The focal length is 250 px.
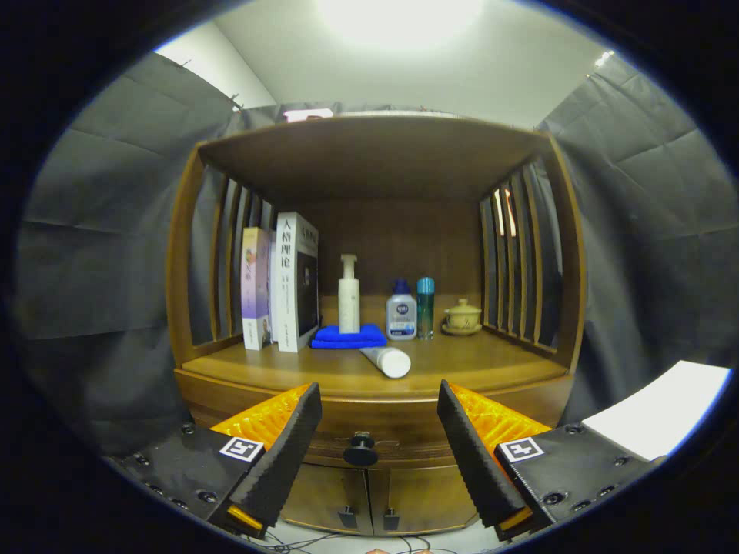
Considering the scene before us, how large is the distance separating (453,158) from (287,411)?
1.493 ft

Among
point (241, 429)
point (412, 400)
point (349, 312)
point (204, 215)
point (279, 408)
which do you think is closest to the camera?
point (241, 429)

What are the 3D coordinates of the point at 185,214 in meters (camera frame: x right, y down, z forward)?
(-0.270, -0.107, 0.283)

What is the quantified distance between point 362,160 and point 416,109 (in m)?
1.30

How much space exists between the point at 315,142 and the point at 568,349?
1.627 ft

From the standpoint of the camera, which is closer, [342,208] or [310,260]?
[310,260]

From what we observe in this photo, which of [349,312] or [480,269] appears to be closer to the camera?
[349,312]

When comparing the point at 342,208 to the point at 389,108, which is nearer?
the point at 342,208

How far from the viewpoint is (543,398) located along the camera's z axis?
207mm

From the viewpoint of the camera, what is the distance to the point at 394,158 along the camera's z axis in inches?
15.50

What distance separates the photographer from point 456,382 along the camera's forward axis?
25.5 cm

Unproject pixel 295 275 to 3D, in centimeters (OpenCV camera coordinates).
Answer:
(-12.4, -0.3, 41.3)

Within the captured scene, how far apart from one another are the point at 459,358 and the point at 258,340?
0.33m

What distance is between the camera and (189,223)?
0.30 metres

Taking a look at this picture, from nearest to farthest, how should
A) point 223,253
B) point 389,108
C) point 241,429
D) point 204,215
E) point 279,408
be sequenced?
point 241,429
point 279,408
point 223,253
point 204,215
point 389,108

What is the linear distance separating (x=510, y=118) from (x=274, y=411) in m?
2.03

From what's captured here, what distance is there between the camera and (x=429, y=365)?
32.5 cm

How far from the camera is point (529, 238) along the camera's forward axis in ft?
1.26

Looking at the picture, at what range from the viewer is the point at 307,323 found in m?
0.46

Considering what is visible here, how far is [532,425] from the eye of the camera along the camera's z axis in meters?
0.07

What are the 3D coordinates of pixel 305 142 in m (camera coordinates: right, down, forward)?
(-0.103, -0.239, 0.331)

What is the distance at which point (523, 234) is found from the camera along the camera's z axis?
0.39 metres

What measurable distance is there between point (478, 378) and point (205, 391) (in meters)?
0.35
